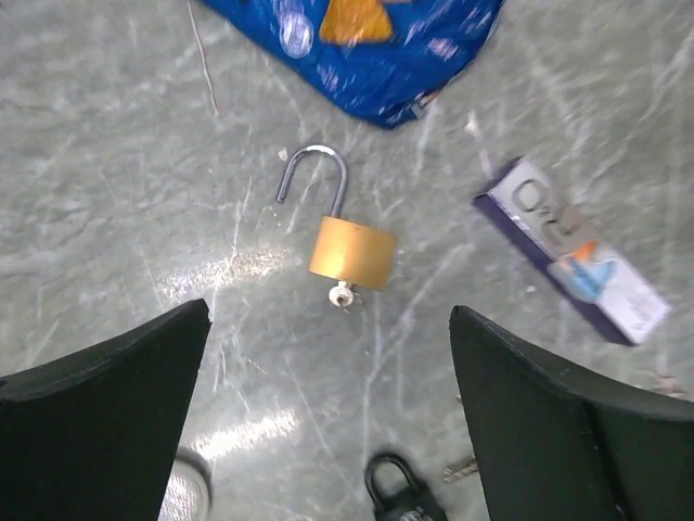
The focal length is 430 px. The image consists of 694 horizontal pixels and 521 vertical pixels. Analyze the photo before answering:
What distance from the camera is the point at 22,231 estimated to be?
0.348 m

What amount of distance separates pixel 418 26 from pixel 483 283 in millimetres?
234

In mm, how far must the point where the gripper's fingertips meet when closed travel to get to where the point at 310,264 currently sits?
211

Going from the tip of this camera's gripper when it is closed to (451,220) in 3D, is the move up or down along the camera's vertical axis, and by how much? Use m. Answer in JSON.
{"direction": "up", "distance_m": 0.056}

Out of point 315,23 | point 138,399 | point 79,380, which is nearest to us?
point 79,380

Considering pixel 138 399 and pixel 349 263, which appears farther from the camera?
pixel 349 263

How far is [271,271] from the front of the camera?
0.369 meters

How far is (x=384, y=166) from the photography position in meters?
0.383

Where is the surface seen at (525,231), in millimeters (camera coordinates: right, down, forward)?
(151, -27, 356)

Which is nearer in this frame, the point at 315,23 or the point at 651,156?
the point at 315,23

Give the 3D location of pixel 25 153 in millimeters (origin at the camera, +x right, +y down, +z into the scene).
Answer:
(-267, -91, 350)

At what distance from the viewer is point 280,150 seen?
0.373 metres

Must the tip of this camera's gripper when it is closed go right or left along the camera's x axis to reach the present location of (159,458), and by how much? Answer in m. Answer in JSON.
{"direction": "left", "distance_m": 0.044}

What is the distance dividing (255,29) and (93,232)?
0.714 ft

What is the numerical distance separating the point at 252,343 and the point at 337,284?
89mm

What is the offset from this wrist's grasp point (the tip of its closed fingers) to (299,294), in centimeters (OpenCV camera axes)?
(-3.4, 1.0, 22.2)

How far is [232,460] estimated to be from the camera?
0.361 metres

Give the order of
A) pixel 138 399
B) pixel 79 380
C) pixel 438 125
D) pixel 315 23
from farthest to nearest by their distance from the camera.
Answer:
1. pixel 438 125
2. pixel 315 23
3. pixel 138 399
4. pixel 79 380

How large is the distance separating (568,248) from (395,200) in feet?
0.503

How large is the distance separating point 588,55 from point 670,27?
9.4cm

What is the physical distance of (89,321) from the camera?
1.153ft

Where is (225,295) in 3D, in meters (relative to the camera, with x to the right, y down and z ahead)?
(-0.103, 0.028, 0.364)

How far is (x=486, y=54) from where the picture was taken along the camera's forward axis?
1.301ft

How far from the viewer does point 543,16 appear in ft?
1.327

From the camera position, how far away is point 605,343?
0.401 metres

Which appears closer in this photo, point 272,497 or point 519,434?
point 519,434

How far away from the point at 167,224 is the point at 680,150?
1.618 feet
